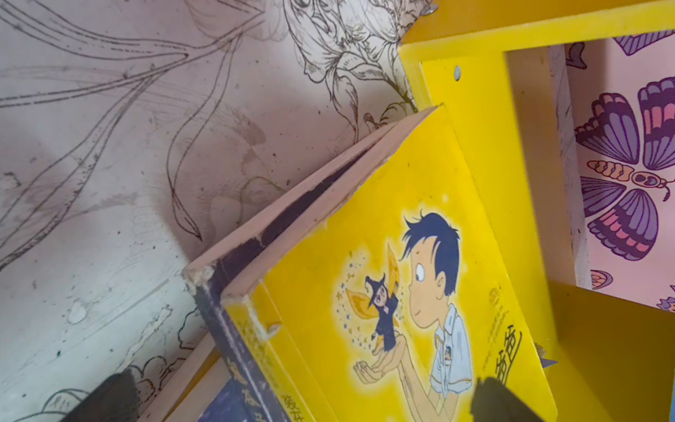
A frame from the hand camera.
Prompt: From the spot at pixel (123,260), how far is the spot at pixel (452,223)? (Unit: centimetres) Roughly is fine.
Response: 15 cm

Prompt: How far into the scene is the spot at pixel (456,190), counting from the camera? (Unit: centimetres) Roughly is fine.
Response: 20 cm

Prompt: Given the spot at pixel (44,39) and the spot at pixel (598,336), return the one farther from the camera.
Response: the spot at pixel (598,336)

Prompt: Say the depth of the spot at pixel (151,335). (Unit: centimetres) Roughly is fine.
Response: 14 cm

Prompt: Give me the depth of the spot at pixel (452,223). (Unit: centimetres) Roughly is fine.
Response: 20 cm

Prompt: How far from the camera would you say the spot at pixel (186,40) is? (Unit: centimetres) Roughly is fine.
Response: 13 cm

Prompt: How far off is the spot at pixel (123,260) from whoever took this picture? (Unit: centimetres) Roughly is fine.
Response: 13 cm

